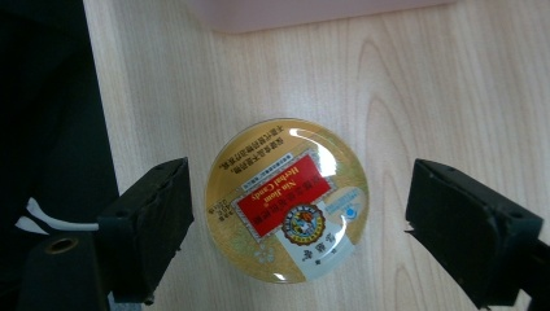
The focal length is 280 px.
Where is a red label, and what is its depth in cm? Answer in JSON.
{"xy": [298, 184], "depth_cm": 12.0}
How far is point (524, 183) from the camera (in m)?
0.150
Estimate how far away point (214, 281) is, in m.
0.142
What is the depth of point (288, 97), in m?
0.142
